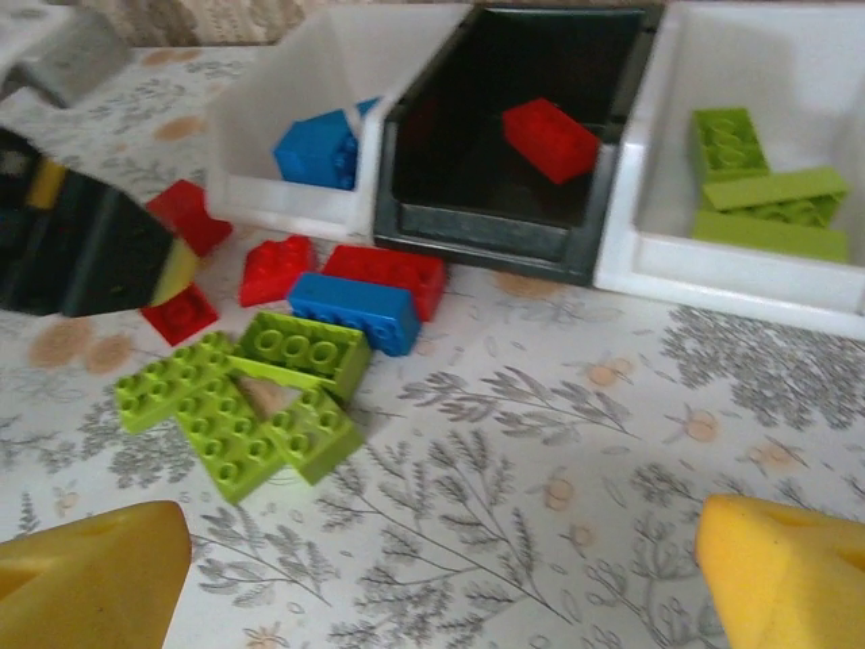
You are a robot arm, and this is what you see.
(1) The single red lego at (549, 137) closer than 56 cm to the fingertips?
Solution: yes
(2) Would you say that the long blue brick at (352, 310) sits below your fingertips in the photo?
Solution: No.
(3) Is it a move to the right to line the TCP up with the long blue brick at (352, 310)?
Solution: no
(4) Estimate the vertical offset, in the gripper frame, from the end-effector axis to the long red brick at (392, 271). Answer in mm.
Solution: The gripper's vertical error to the long red brick at (392, 271), expressed in its own frame, is 23 mm down.
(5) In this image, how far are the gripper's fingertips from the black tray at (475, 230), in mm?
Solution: 196 mm in a straight line.
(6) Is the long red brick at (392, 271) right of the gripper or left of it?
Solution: Pretty sure it's left.
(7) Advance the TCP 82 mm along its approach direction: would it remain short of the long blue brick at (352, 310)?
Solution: yes
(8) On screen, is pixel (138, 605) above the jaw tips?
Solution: No.
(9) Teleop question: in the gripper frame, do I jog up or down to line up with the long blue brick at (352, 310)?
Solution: In the gripper's own frame, the vertical direction toward the long blue brick at (352, 310) is down.
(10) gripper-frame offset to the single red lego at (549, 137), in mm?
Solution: Move 72 mm right, 38 mm up and 281 mm forward.
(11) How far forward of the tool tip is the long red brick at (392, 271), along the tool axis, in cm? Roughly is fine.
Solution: It's 20 cm.
